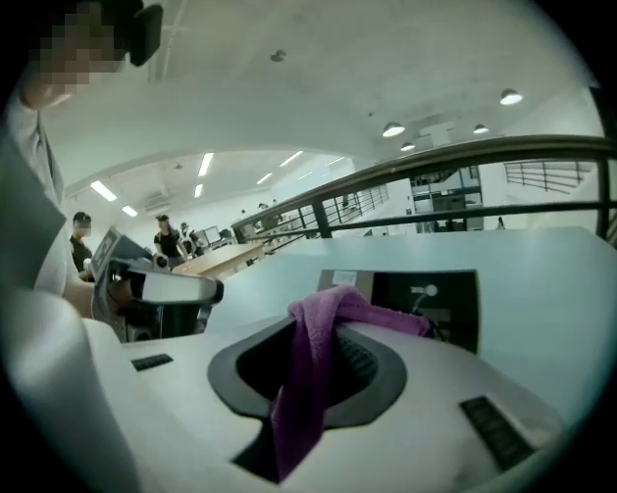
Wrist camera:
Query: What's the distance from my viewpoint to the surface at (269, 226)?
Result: around 2.42 metres
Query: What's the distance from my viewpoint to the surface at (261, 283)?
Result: around 0.44 metres
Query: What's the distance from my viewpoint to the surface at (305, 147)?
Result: around 2.65 metres
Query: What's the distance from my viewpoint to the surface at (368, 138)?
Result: around 3.81 metres
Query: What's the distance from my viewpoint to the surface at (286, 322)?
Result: around 0.09 metres
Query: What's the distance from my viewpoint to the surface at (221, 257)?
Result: around 1.18 metres
